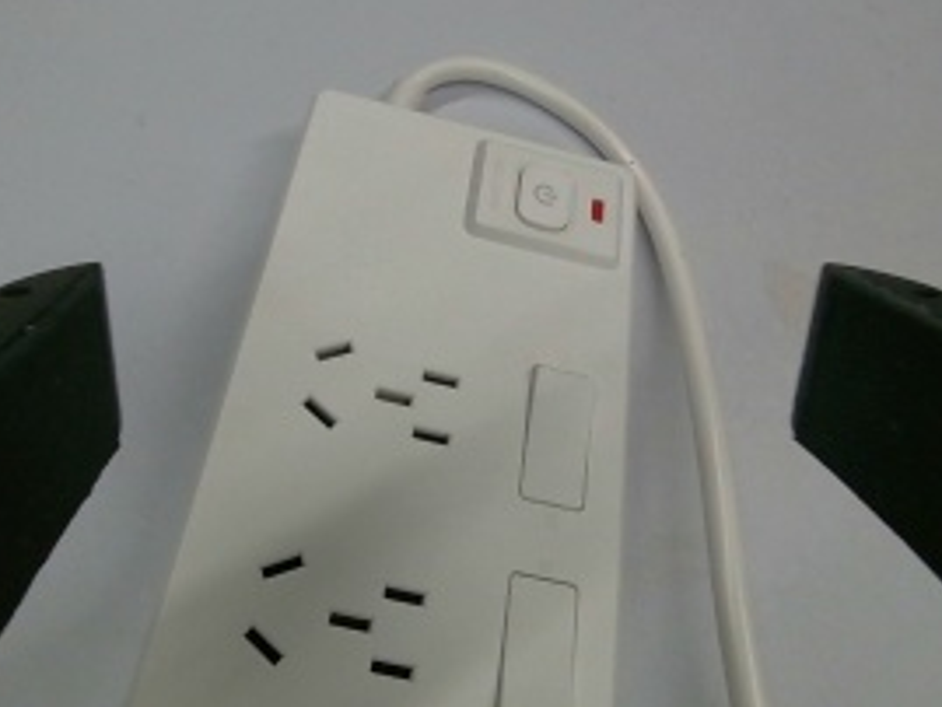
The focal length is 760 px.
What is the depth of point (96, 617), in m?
0.155
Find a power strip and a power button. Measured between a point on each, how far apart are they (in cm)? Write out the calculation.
Power strip: pixel (397, 565), depth: about 14.5 cm
Power button: pixel (548, 190), depth: about 18.9 cm
Offset across the image: about 8.6 cm
Depth offset = 18.9 - 14.5 = 4.4 cm
Straight-line distance = sqrt(offset across the image^2 + depth offset^2) = sqrt(8.6^2 + 4.4^2) = 9.7 cm
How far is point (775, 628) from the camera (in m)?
0.177
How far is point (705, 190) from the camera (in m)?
0.232
